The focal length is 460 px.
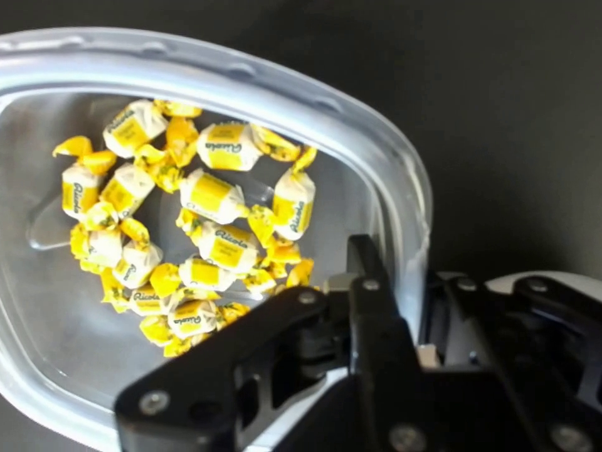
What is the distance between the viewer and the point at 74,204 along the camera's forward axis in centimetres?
18.8

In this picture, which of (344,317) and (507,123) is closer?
(344,317)

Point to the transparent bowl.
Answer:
(181, 72)

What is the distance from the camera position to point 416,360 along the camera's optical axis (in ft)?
0.295

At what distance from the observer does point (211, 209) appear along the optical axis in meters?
0.190

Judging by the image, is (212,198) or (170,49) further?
(212,198)

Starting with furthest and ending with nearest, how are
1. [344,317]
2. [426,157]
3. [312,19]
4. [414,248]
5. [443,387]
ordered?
[426,157] → [312,19] → [414,248] → [344,317] → [443,387]

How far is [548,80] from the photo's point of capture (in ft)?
0.629

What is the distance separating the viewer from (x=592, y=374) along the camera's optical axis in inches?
4.11

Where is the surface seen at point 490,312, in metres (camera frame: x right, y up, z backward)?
(0.045, -0.021, -0.110)

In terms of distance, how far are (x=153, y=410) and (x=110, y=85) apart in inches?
3.83

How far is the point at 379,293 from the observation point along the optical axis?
0.410 feet

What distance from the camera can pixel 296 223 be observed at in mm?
189

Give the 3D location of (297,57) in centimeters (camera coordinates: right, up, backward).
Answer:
(-0.1, 6.6, -18.0)

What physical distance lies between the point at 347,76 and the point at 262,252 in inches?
3.21

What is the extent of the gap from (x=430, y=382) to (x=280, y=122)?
8.2 centimetres

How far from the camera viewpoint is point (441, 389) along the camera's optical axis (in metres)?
0.090

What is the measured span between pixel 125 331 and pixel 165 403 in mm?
149
